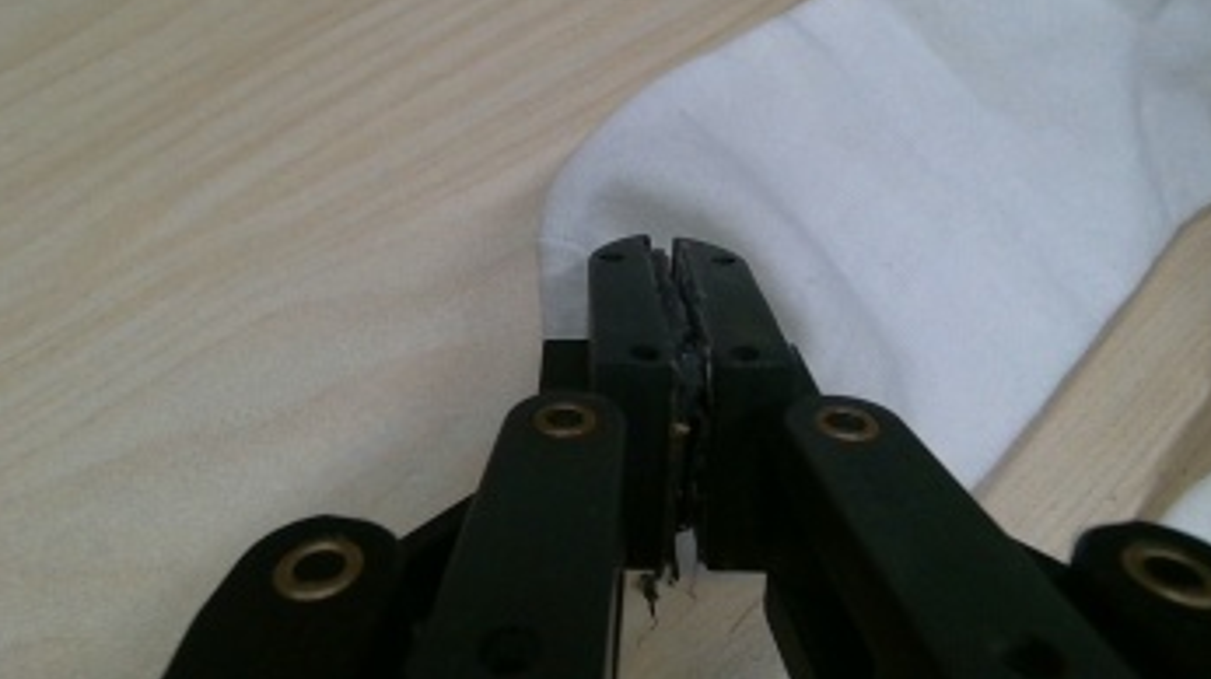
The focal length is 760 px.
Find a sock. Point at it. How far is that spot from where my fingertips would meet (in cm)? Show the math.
Where the fingertips would meet: pixel (663, 316), depth ≈ 11.4 cm
Sock: pixel (939, 145), depth ≈ 13.9 cm
Forward = object depth - fingertip depth = 13.9 - 11.4 = 2.5 cm
Right of the fingertips ≈ 5.3 cm
Down from the fingertips ≈ -3.0 cm
Total distance = √(forward² + right² + down²) = √(2.5² + 5.3² + (-3.0)²) = 6.6 cm
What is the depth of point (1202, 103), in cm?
15.5
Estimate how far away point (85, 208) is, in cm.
13.9
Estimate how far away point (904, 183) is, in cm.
13.3
